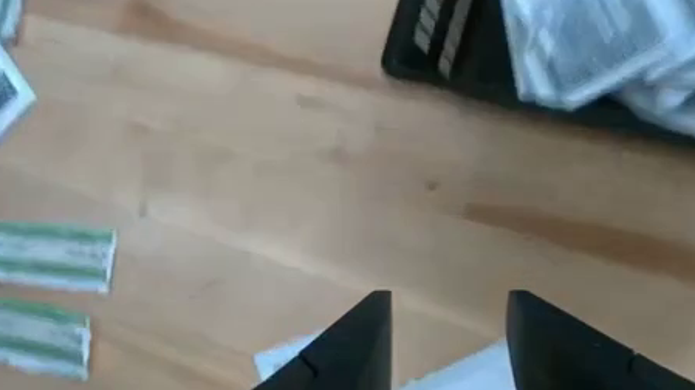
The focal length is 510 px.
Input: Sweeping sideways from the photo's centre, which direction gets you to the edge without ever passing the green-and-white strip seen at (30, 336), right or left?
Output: right
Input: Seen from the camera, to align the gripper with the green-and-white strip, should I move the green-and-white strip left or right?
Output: right
